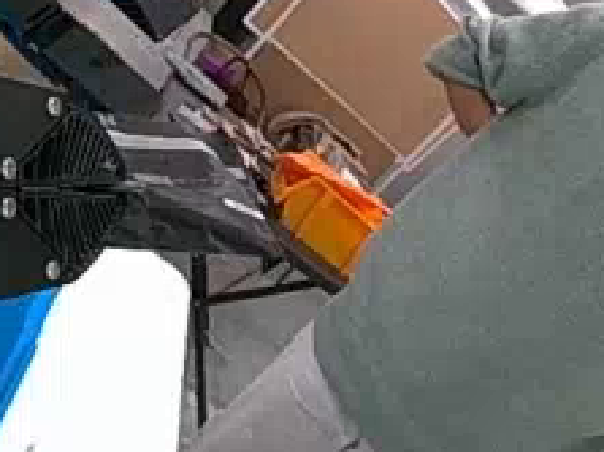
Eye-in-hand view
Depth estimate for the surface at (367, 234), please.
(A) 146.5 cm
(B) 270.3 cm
A
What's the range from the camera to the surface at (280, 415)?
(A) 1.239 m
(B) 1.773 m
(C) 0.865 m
C
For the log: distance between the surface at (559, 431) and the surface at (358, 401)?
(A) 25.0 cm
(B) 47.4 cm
A
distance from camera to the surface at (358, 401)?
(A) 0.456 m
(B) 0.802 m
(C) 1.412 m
B
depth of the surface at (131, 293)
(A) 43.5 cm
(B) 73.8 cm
B
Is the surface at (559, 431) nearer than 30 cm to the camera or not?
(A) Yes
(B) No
B
